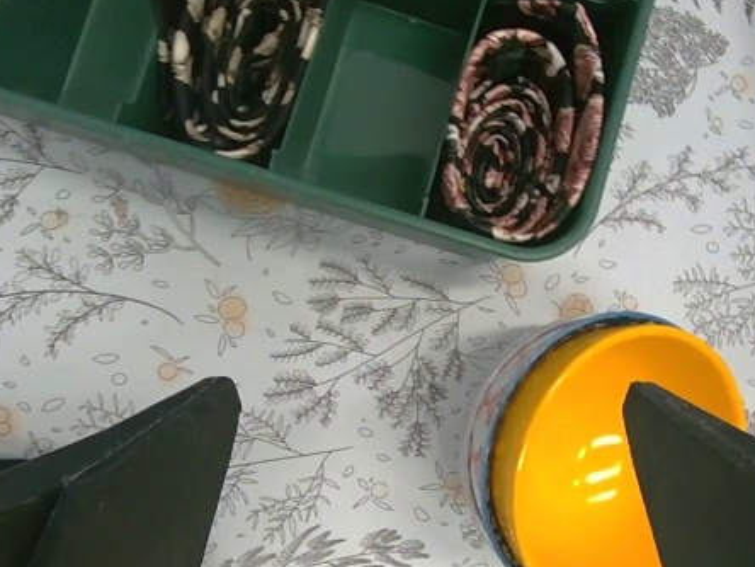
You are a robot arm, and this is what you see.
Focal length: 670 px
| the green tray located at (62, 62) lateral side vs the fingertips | Left. |
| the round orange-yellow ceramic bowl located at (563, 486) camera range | 273 mm. |
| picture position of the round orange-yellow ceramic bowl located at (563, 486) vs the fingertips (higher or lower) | Lower. |
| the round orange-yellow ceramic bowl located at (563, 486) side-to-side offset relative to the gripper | Right by 54 mm. |
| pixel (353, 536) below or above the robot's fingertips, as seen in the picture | Below. |
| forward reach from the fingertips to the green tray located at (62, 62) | 202 mm. |
